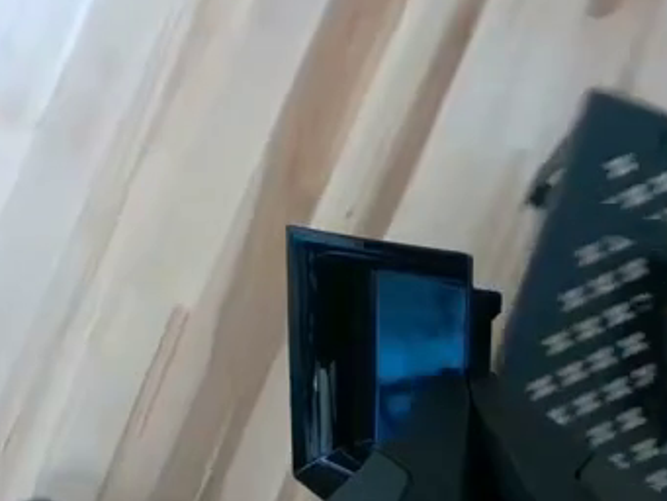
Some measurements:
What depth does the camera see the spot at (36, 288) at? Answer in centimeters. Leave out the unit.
40.7

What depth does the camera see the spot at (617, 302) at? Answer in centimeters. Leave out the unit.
20.5

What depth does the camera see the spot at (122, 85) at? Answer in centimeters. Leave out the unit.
41.2

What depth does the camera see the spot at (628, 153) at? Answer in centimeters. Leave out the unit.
21.1

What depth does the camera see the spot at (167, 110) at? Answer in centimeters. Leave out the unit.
40.6

